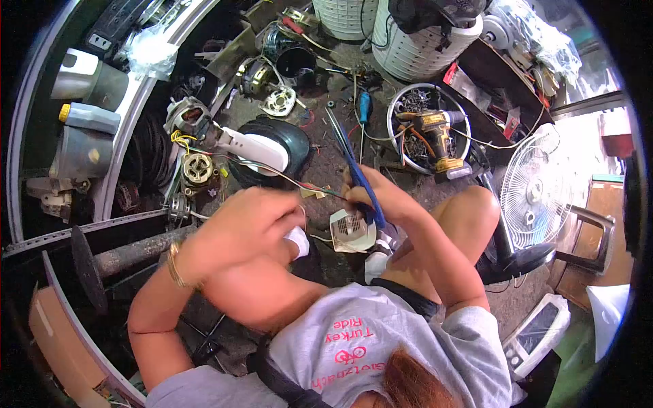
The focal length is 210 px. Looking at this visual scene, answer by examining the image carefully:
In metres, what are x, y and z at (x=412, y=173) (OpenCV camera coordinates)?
(0.323, -0.105, 0.667)

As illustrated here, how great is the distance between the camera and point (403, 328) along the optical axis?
219 mm

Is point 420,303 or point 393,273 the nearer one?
point 420,303

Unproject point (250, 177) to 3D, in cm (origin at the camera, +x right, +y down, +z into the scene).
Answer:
(-23.2, -9.1, 69.3)

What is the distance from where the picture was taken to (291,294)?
36.6 centimetres

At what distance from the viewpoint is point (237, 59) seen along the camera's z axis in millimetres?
580

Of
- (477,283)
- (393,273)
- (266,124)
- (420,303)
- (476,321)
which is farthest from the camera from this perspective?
(266,124)

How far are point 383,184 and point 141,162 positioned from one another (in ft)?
2.432

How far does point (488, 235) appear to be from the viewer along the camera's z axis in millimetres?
348

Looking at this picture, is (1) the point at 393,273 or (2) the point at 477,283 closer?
(2) the point at 477,283

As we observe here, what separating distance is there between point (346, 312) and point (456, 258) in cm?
19.5

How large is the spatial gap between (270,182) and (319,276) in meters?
0.386

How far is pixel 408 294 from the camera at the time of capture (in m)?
0.423

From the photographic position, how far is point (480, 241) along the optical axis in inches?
13.87

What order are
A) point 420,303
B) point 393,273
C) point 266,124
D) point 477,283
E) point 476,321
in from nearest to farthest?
1. point 476,321
2. point 477,283
3. point 420,303
4. point 393,273
5. point 266,124

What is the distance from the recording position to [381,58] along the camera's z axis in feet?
1.771

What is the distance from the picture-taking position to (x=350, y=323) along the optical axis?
242mm

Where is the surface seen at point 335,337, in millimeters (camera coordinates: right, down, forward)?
(21, 165, 224)

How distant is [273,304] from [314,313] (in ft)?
0.324

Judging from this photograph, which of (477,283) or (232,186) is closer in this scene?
(477,283)

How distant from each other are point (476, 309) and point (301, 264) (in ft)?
2.097

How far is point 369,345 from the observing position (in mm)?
208

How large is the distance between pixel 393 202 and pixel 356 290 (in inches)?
7.28
